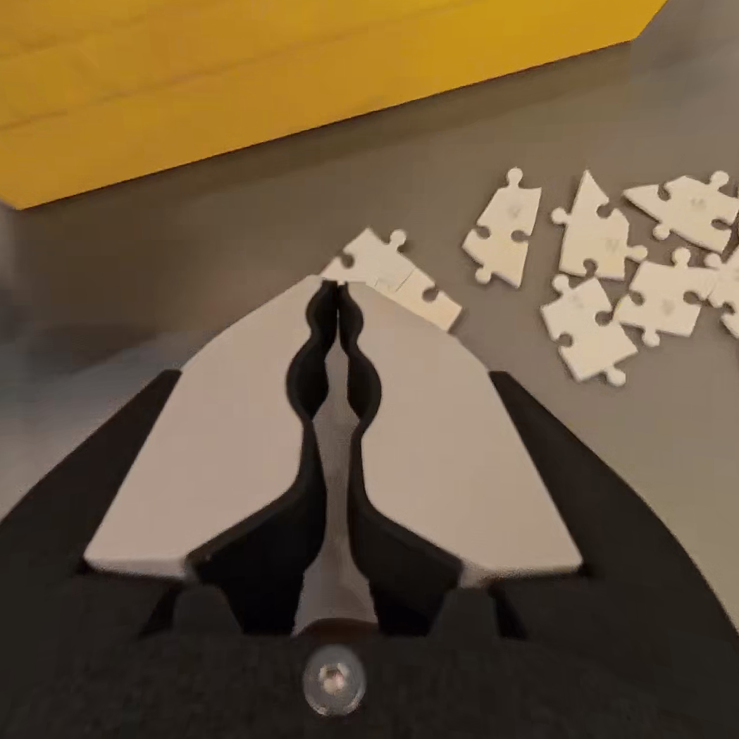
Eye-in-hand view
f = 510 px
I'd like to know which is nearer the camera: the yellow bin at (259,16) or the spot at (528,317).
The yellow bin at (259,16)

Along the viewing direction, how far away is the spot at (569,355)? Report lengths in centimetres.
18.5 centimetres

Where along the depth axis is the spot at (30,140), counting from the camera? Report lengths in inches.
6.1 inches

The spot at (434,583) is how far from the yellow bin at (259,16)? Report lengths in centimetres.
14.6 centimetres

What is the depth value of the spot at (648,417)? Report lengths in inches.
7.3 inches

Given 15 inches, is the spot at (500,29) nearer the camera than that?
Yes

